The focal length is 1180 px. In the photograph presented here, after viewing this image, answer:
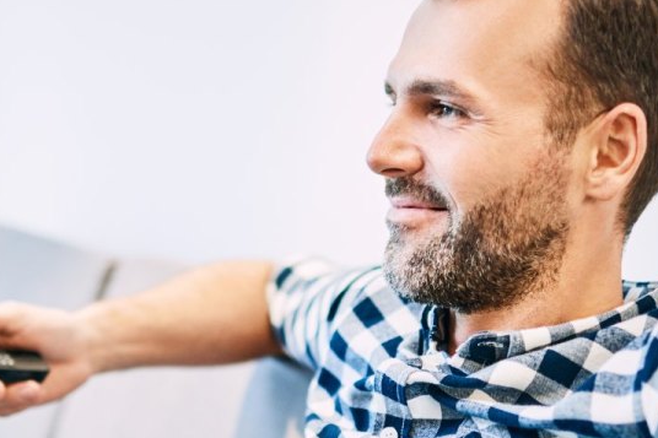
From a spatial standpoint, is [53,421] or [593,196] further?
[53,421]

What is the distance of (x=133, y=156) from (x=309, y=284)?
0.90 m

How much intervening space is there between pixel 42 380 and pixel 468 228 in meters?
0.49

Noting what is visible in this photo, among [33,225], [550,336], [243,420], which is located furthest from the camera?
[33,225]

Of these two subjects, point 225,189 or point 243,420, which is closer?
point 243,420

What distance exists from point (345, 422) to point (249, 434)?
0.89ft

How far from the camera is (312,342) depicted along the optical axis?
3.87ft

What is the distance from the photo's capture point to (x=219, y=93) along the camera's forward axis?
1.82 metres

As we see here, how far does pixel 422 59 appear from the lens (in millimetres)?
1009

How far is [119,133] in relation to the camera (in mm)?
2105

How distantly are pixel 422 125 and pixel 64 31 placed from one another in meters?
1.43

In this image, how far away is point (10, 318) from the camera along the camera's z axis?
1205mm

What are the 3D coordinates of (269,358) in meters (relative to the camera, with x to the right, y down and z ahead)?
(-0.07, 0.16, 1.32)

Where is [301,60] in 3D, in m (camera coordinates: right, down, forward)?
(-0.04, -0.22, 1.63)

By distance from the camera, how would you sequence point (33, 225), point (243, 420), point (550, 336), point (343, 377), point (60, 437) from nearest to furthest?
point (550, 336), point (343, 377), point (243, 420), point (60, 437), point (33, 225)

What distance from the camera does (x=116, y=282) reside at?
161 cm

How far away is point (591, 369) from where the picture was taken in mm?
900

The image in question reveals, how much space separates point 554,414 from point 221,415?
57cm

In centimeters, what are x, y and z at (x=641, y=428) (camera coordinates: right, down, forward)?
(21, 14, 81)

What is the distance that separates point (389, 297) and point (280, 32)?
67 centimetres

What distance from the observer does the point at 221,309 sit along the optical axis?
128 cm

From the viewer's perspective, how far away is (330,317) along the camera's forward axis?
3.79 feet

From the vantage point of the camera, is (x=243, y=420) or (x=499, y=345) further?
(x=243, y=420)
